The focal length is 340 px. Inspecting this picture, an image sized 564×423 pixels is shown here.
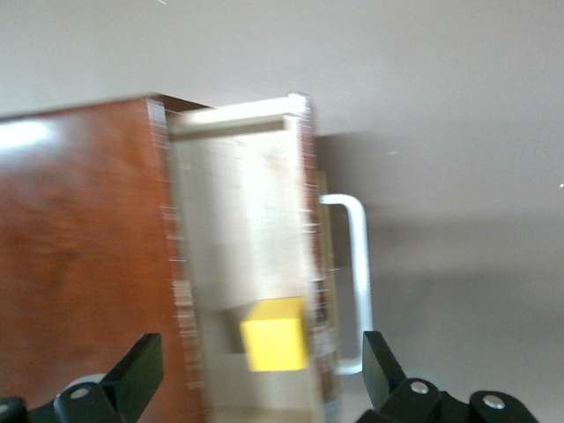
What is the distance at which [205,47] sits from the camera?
1.441ft

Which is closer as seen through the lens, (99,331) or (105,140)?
(105,140)

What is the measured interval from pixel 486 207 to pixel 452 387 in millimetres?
241

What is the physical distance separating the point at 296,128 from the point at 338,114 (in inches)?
6.94

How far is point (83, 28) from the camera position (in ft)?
1.555

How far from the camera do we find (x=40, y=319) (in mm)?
306

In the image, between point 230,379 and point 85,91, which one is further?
point 85,91

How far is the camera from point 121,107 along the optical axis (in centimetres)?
25.0

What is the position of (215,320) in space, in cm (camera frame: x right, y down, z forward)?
(-6.4, 9.7, 31.5)

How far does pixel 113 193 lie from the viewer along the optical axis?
0.265m

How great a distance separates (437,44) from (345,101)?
117 millimetres

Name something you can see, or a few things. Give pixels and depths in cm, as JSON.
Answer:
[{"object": "yellow block", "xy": [275, 333], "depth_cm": 28.8}, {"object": "drawer", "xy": [251, 256], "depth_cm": 32.8}]

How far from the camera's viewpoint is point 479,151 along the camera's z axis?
388 millimetres

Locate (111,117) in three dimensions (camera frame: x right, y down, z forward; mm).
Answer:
(-129, -73, 253)

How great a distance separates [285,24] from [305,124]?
8.88 inches

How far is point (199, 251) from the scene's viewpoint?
307 millimetres

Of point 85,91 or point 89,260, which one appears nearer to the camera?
point 89,260

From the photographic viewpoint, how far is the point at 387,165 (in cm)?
41.3
